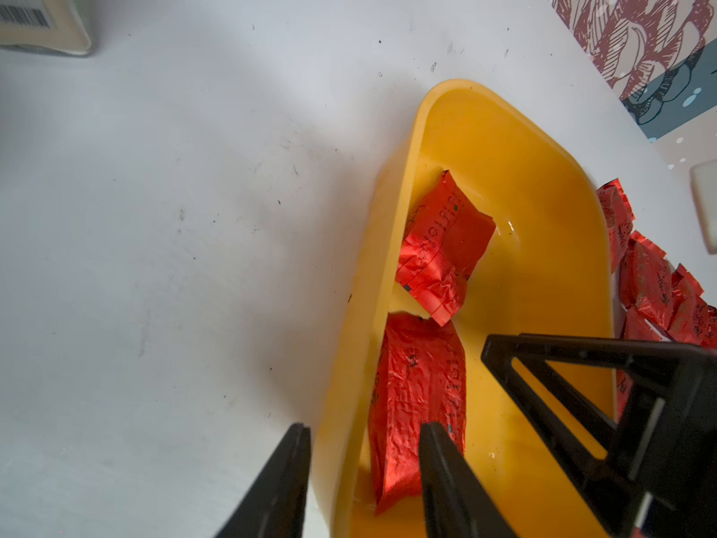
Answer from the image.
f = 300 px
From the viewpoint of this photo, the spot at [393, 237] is 0.123 metres away.
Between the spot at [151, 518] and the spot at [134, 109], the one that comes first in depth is the spot at [151, 518].
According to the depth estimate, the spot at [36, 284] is 0.127 metres from the camera.
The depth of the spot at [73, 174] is 0.138 metres.
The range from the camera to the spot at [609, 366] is 0.112 metres.
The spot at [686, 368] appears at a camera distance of 0.092 metres.
